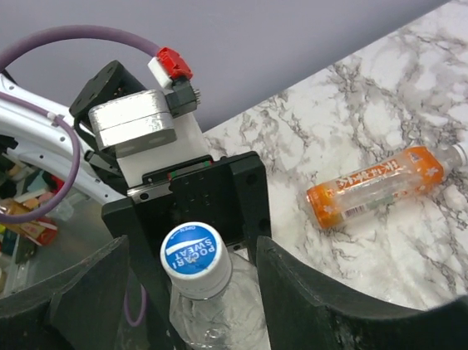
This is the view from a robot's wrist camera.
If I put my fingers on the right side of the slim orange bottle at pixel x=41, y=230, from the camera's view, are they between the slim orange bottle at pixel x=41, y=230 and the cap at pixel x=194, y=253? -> yes
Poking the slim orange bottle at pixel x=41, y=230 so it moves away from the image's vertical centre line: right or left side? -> right
